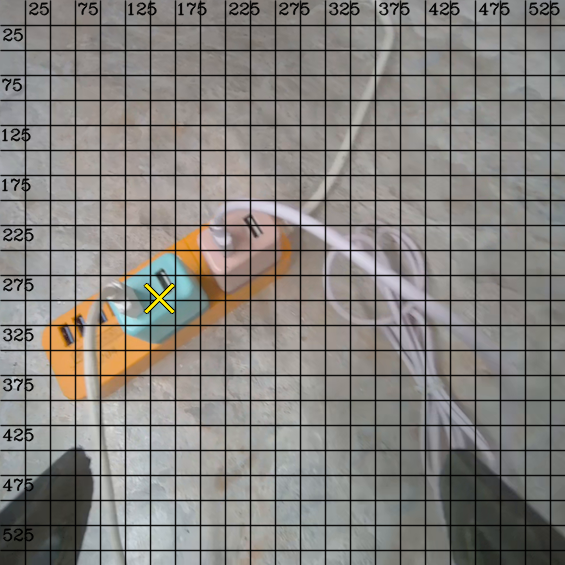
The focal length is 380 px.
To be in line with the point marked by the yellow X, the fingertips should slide 5.7 cm to the left.
